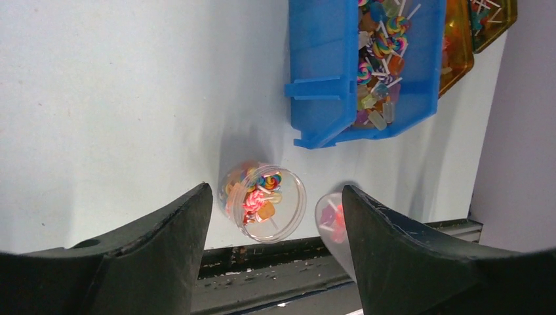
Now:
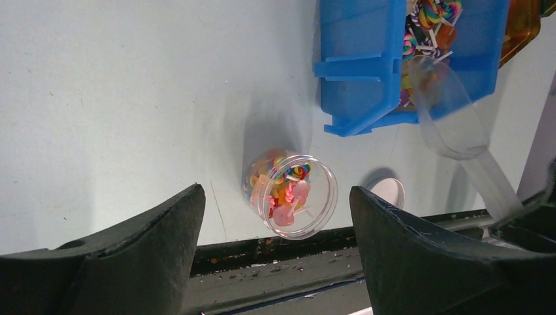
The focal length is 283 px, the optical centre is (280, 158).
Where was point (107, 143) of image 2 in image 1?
[91, 151]
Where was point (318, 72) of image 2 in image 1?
[288, 92]
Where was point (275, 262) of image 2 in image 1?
[248, 270]
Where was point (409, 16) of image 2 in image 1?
[365, 47]
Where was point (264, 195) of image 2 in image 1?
[239, 203]
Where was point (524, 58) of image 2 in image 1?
[466, 86]
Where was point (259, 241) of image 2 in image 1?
[234, 250]
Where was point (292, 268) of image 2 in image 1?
[265, 276]
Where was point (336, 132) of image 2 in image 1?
[304, 145]
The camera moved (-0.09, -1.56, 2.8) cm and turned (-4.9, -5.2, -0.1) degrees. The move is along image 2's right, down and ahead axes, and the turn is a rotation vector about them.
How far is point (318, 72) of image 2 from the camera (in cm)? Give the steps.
In image 1: (288, 92)
Lens distortion: small
With the camera's turn undone = (288, 92) rotated by (4.9, 5.2, 0.1) degrees = (315, 65)
Shift in y = 65 − 72 = -7 px, too small to triangulate
Estimated depth ≈ 30.2 cm
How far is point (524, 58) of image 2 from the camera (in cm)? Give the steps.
In image 1: (466, 86)
Lens distortion: small
With the camera's turn undone = (466, 86) rotated by (4.9, 5.2, 0.1) degrees = (511, 54)
Shift in x = 511 − 524 = -13 px
Pixels from centre = 511 − 280 = 231 px
Depth = (focal length × move right − pixels from centre × move ahead) / shift = (283 × (-0.09) − 231 × 2.8) / (-13) = (-25.47 − 646.8) / (-13) = -672.27 / (-13) = 51.7 cm
